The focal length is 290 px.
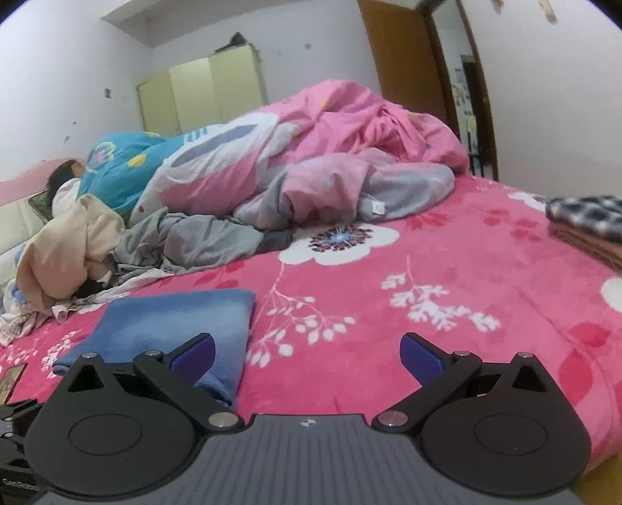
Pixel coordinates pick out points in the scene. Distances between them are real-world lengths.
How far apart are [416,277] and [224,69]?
2431 mm

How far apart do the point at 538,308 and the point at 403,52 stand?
274.4 cm

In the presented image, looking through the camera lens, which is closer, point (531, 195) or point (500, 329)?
point (500, 329)

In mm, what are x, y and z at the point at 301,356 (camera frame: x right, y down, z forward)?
(-6, 90, 282)

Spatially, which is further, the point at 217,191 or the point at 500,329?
the point at 217,191

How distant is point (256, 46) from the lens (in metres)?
2.193

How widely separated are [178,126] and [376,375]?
251.1 centimetres

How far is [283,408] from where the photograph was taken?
8.67 inches

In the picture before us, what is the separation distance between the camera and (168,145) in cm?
76.9

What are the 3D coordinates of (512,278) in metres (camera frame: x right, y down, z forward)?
(0.266, 0.016, 0.312)

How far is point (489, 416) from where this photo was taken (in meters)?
0.048

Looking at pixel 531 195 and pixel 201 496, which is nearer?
pixel 201 496

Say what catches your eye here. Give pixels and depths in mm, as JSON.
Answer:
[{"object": "person", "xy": [65, 175], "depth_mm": 899}]

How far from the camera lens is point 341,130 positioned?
86.3 cm

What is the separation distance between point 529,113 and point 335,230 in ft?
5.433

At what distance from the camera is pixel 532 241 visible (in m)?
0.396

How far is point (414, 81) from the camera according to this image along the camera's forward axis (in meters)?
2.129

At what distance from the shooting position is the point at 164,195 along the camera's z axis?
0.677m
